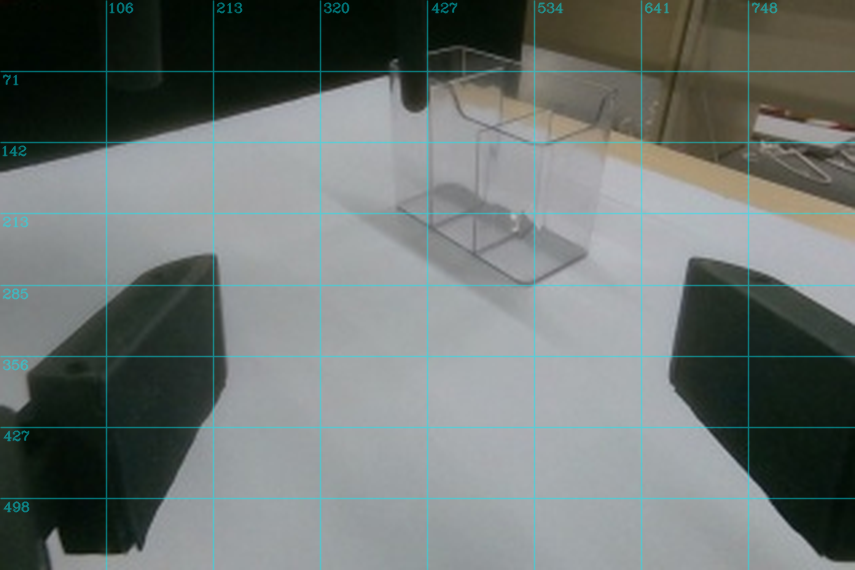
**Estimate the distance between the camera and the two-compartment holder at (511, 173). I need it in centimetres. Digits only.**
30.5

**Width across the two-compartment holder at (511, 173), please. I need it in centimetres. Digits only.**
12.9

